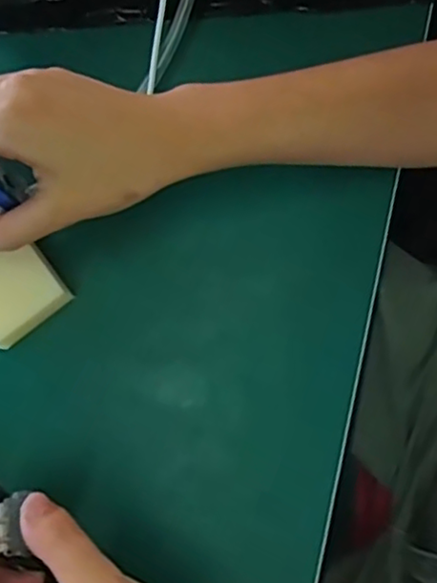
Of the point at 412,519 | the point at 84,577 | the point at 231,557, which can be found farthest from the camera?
the point at 412,519

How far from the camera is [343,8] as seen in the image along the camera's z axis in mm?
422

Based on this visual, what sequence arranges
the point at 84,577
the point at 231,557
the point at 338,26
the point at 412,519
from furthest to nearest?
the point at 412,519 > the point at 338,26 > the point at 231,557 > the point at 84,577

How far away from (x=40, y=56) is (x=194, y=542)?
323 mm

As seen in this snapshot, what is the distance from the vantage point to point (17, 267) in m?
0.38

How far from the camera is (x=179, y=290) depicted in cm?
40.4

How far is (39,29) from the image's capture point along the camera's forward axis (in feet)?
1.41

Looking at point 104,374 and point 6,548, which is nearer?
point 6,548

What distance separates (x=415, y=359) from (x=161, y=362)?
23.1 cm

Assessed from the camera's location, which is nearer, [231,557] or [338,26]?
[231,557]

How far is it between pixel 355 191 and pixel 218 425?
16.0 cm

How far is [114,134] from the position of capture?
332 mm

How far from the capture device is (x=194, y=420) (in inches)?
15.60

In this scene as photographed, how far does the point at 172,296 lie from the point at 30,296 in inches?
3.26

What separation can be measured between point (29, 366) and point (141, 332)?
0.230 ft

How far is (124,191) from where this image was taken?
0.34 meters

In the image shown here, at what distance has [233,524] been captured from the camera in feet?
1.27

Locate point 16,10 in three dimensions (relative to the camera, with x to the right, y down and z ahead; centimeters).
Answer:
(-13.5, -18.7, 42.1)

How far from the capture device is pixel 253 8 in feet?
1.38

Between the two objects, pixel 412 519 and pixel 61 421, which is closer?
pixel 61 421

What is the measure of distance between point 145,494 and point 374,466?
255 millimetres

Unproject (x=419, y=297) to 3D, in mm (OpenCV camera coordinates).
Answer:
(166, 4, 546)

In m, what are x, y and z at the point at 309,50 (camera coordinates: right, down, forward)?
(0.064, -0.170, 0.445)
